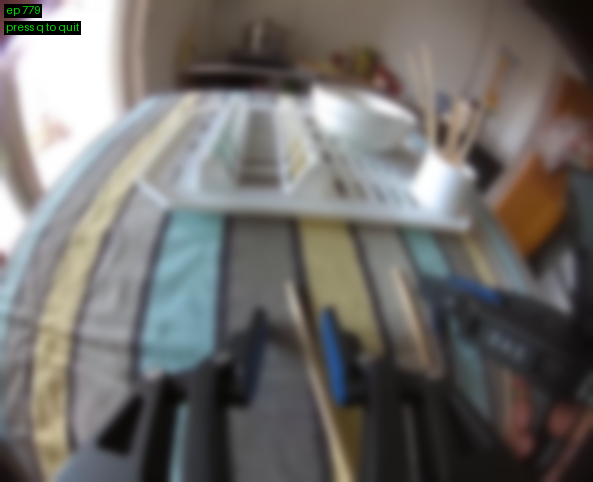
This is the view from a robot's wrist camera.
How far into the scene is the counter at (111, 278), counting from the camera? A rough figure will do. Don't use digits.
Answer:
Twelve centimetres.
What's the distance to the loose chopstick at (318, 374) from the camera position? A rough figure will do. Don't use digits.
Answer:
Eleven centimetres.
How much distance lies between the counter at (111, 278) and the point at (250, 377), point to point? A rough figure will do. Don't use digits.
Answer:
Twelve centimetres.
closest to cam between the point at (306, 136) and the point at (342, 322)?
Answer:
The point at (342, 322).
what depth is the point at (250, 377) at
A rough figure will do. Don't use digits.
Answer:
Seven centimetres.
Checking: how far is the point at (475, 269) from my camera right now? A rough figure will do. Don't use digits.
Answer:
Twenty centimetres.
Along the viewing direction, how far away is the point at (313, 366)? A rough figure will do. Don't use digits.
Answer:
Eleven centimetres.
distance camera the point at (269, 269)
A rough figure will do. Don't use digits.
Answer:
Fifteen centimetres.
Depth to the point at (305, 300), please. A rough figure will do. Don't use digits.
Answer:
Fourteen centimetres.
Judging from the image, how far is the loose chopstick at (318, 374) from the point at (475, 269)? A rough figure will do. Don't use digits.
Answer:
Twenty-two centimetres.
